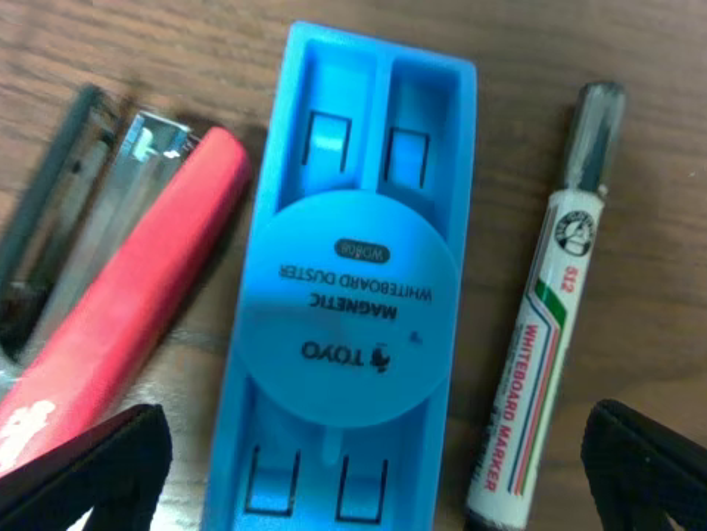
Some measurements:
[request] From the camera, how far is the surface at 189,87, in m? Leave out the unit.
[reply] 0.138
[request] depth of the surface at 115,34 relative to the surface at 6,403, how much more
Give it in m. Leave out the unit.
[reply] 0.037
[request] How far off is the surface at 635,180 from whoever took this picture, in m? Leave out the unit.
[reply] 0.154
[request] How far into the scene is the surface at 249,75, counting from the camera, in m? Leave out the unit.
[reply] 0.141
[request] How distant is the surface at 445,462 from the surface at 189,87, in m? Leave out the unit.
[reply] 0.129
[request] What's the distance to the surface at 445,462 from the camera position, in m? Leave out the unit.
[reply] 0.133
